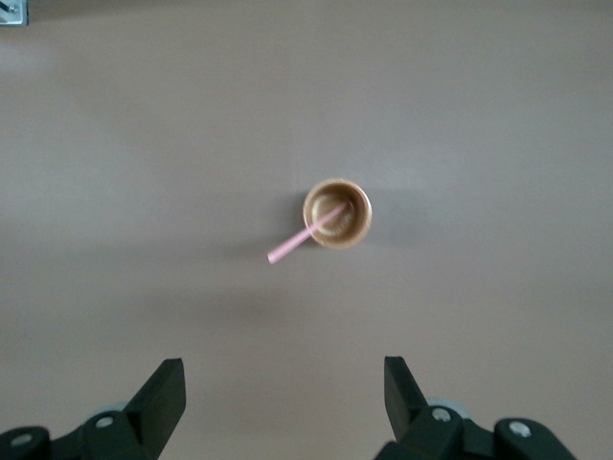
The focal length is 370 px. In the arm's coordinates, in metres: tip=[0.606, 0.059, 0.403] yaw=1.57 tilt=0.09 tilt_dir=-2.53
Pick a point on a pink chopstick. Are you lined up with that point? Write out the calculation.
Pink chopstick: pixel (301, 237)
Going straight down, the gripper lands at: (313, 259)
Gap right in the image ≈ -0.010 m
Gap up in the image ≈ 0.042 m
Image right, in the arm's axes = (cos(yaw), sin(yaw)) = (cos(1.57), sin(1.57)) = (0.001, 1.000)
Image up, in the arm's axes = (-sin(yaw), cos(yaw)) = (-1.000, 0.001)
Move = gap right × image right + gap up × image up = -0.010 × (0.001, 1.000) + 0.042 × (-1.000, 0.001) = (-0.042, -0.010) m
New position = tip + move = (0.606, 0.059) + (-0.042, -0.010) = (0.564, 0.049) m
Distance to move = √((-0.042)² + (-0.010)²) = 0.043 m
Lined up (within 0.02 m)? 0.043 ≥ 0.02, so no
